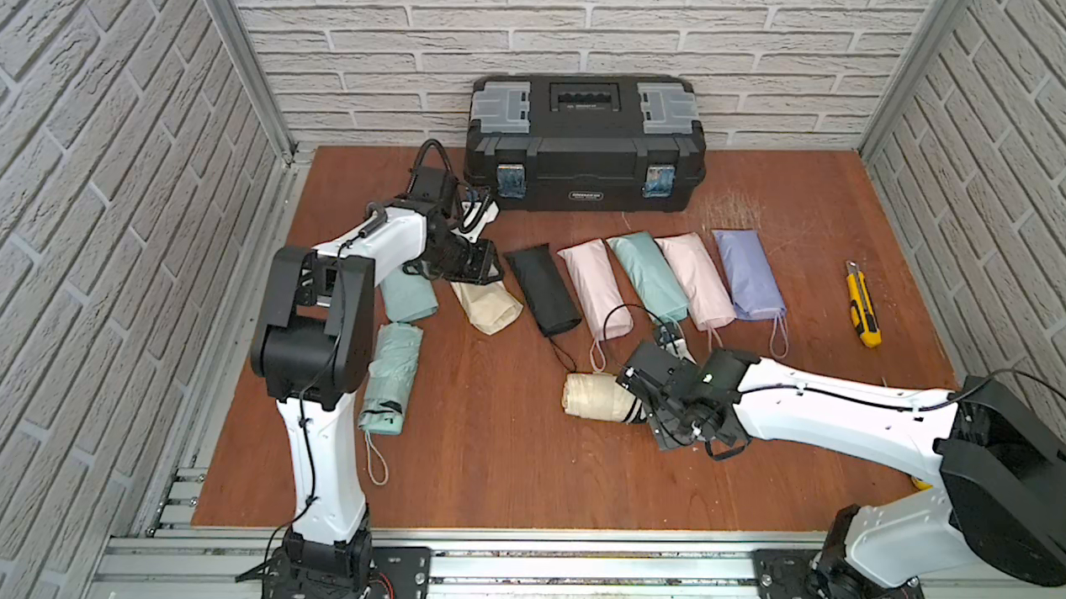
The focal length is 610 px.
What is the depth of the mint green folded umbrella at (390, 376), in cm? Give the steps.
Edge pixels: (376, 432), (403, 321)
Real size ~ 16.4 cm
Size in pixels = sqrt((403 - 376)**2 + (432 - 321)**2) = 114 px
Distance from the camera = focal length * real size / size in pixels = 610 * 16.4 / 114 = 87.8 cm
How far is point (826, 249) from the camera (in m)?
1.081
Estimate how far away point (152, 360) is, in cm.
85.7
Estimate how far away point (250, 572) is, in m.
0.719
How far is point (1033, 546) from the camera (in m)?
0.421
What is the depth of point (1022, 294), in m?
0.859
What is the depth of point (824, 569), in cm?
67.9
